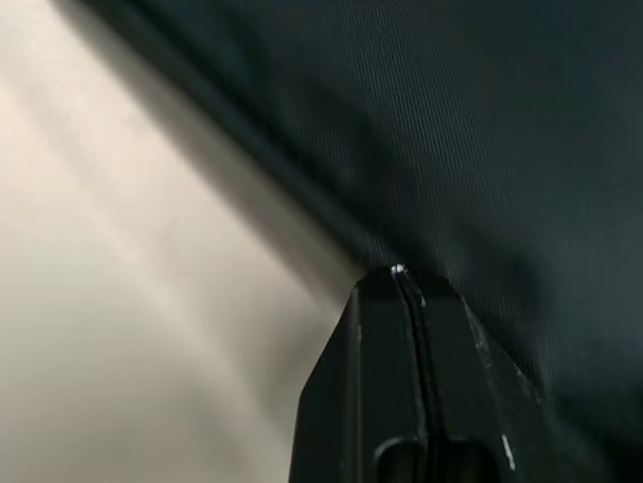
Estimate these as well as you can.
Input: Find the distance between the point at (624,429) and the point at (291,294). (in mm)
Output: 69 mm
Input: Depth check: which is nearer the camera, the point at (449,315) or the point at (591,185)?
Output: The point at (449,315)
Input: Straight-line distance, the point at (591,185) to the point at (201,219), in mm?
Output: 86 mm
Input: Which object has the greater depth, the point at (246,407) or the point at (624,429)?
Output: The point at (246,407)
Input: I want to know how far the point at (44,193) is from the camera. (in mm)
Output: 124 mm
Input: What's the depth of the point at (201,219) in this frame, in mm?
Output: 125 mm
